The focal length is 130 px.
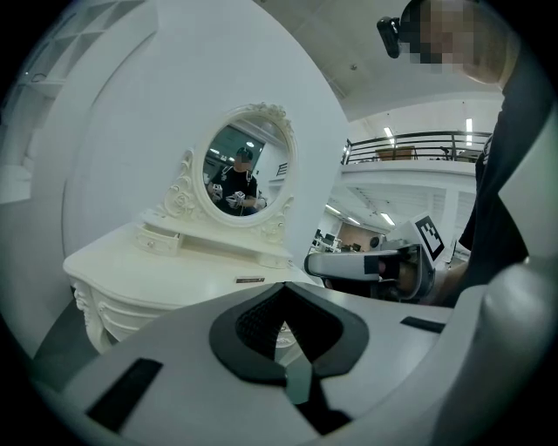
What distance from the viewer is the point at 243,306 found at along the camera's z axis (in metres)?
0.069

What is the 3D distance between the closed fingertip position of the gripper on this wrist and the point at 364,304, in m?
0.063

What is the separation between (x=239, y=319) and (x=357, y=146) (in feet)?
14.594

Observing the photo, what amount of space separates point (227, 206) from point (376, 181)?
3035 millimetres

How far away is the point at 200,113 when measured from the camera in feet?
1.536

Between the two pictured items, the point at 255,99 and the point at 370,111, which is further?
the point at 370,111

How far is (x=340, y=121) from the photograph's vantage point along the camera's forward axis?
90.3 cm

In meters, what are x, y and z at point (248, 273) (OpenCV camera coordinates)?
(-0.139, 0.233, 0.546)

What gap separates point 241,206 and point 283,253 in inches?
14.06

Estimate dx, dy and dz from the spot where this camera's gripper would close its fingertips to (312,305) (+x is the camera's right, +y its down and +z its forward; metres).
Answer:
(0.012, -0.001, -0.038)

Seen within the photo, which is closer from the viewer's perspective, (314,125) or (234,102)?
(234,102)

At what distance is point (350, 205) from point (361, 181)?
1995 mm

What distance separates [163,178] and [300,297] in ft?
2.351

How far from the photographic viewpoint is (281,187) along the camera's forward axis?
782 mm

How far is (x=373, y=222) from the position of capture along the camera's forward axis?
4.635 m

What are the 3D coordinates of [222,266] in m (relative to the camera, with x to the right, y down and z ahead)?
(-0.243, 0.193, 0.519)

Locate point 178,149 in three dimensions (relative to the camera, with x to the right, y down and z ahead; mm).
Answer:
(-464, -328, 471)

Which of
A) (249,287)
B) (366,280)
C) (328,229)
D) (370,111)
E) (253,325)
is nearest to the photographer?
(253,325)

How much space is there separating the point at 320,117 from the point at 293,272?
1.070m

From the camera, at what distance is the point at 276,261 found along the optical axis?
27.33 inches

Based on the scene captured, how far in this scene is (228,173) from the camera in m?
0.632

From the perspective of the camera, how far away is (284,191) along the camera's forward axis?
774 mm

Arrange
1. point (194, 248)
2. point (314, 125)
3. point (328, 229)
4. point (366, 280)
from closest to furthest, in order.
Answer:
point (366, 280) → point (194, 248) → point (314, 125) → point (328, 229)

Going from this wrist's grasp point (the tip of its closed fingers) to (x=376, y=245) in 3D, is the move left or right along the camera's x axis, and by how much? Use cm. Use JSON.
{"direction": "right", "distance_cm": 13.5}

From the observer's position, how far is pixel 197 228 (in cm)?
54.3

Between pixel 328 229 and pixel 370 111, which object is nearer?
pixel 370 111

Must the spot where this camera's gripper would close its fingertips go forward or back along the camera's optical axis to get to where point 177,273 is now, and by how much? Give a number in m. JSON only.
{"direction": "forward", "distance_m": 0.233}
